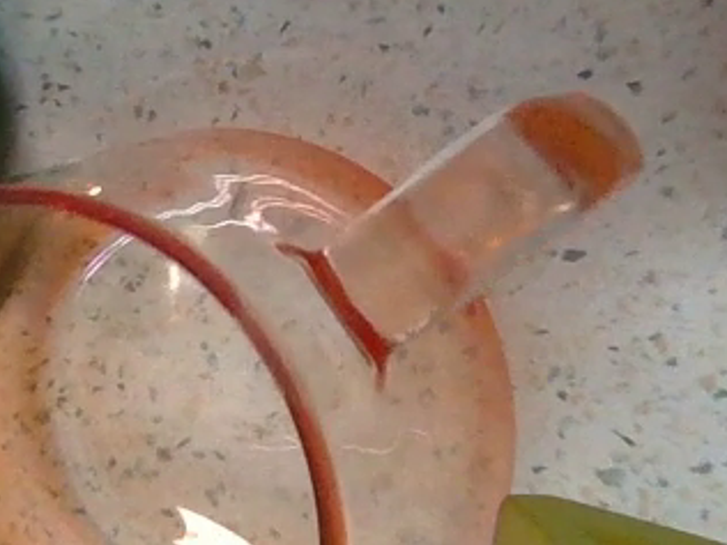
> how far away is point (134, 132) from point (647, 254)
Use cm.
10.0
> Need depth of point (291, 113) from the camera. Use cm.
17.5
> Give the depth of point (725, 157) relative to the camera. Use cm.
16.3
> How far from point (100, 300) is point (291, 113)? Use cm.
5.5
> How far away does point (656, 5) sit from the point where this was shot? Use cm.
16.3
> Checking: how far is point (647, 254) from my camera right now? Use cm.
16.6
> What's the camera depth reading for point (134, 132)? Use cm.
18.1
